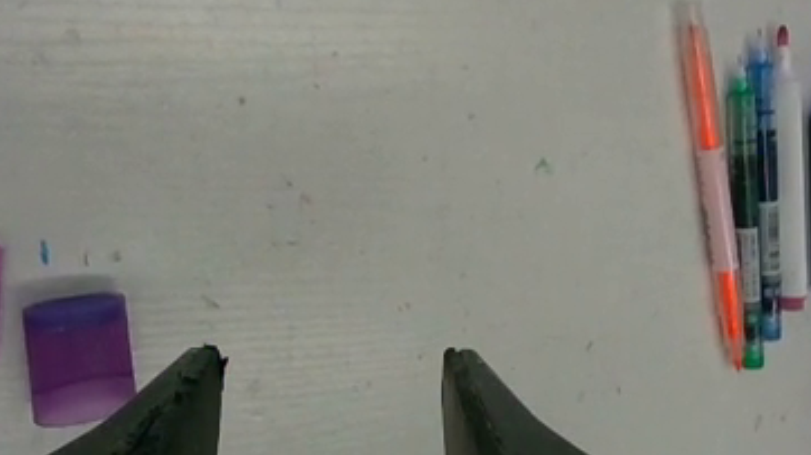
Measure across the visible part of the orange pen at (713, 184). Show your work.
True span ≈ 14.5 cm
Edges: (689, 2), (738, 369)
Apparent span = √((738 − 689)² + (369 − 2)²) = 370 px
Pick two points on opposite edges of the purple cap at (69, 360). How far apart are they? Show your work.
True span ≈ 2.5 cm
Edges: (29, 365), (129, 353)
Apparent span = √((129 − 29)² + (365 − 353)²) = 101 px
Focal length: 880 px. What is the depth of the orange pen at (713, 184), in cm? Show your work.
Distance from the camera = focal length × true span / apparent span = 880 × 14.5 / 370 = 34.5 cm
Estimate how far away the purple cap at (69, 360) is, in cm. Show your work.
Distance from the camera = focal length × true span / apparent span = 880 × 2.5 / 101 = 21.8 cm
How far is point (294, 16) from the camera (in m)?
0.249
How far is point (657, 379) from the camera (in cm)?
33.4
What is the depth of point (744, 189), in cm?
33.1
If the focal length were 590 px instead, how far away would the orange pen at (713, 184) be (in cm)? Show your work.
Distance from the camera = focal length × true span / apparent span = 590 × 14.5 / 370 = 23.1 cm
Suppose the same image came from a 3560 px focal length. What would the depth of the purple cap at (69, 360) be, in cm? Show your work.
Distance from the camera = focal length × true span / apparent span = 3560 × 2.5 / 101 = 88.1 cm
